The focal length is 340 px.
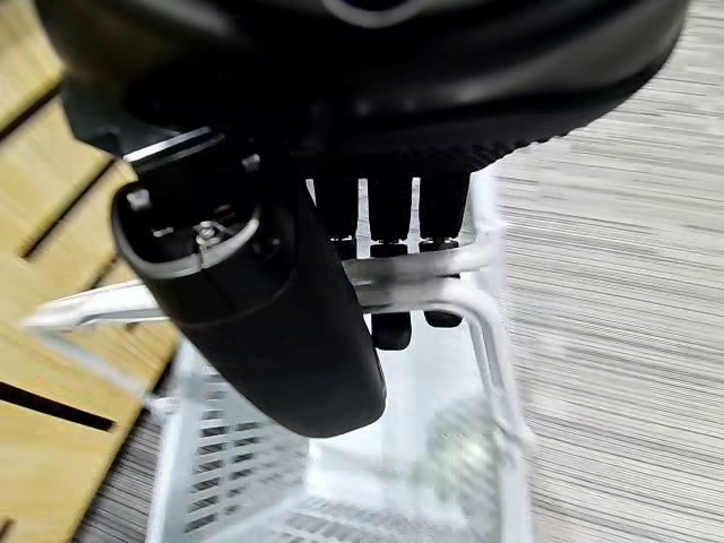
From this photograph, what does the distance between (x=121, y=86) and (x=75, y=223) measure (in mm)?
421

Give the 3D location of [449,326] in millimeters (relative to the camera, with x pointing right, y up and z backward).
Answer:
(33, -16, -125)

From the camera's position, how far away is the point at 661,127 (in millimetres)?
723

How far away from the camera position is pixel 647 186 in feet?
2.150

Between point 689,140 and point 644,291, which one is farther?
point 689,140

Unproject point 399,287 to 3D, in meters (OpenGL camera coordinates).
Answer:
(0.010, -0.001, -0.087)

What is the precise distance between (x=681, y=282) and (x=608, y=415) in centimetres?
26.8

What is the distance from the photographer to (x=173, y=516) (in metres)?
0.247

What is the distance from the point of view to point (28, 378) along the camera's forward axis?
350 mm

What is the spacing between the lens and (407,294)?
0.087 meters

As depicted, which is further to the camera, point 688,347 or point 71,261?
point 688,347

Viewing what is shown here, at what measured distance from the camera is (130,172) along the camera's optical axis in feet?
1.357

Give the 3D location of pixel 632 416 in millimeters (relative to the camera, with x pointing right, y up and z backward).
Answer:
(383, -190, -478)

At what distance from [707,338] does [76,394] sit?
0.866m

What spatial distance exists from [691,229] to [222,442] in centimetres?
80.1

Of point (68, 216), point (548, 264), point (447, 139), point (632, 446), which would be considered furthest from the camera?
point (548, 264)

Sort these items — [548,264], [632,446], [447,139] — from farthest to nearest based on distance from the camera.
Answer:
[548,264]
[632,446]
[447,139]

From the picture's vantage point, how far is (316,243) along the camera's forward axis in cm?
6.2

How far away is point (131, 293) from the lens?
0.359 ft

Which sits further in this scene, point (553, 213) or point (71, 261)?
point (553, 213)

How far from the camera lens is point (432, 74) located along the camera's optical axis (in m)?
0.045

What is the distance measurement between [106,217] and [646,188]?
88.7 centimetres

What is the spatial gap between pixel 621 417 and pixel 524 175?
0.473 m
